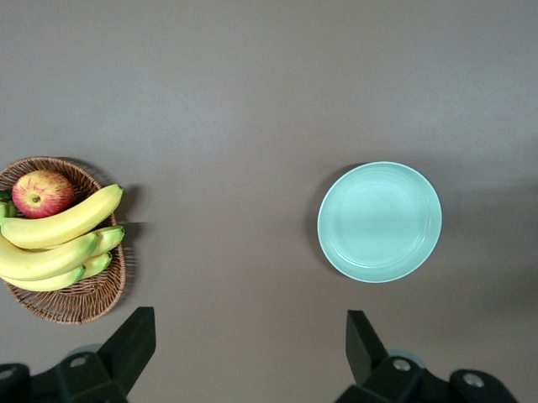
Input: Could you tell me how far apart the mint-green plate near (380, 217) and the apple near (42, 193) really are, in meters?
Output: Straight line: 0.511 m.
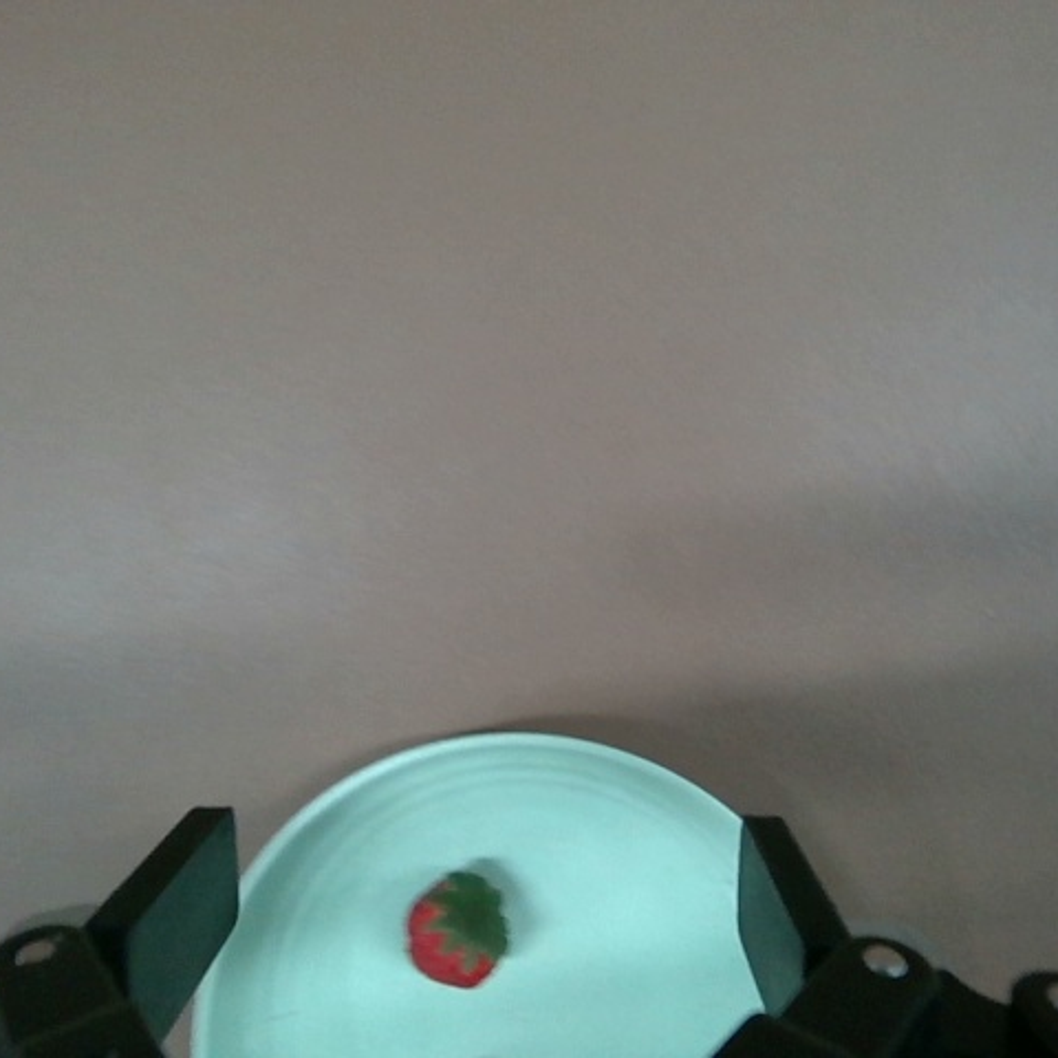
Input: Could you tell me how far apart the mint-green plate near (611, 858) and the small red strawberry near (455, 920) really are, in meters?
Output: Straight line: 0.053 m.
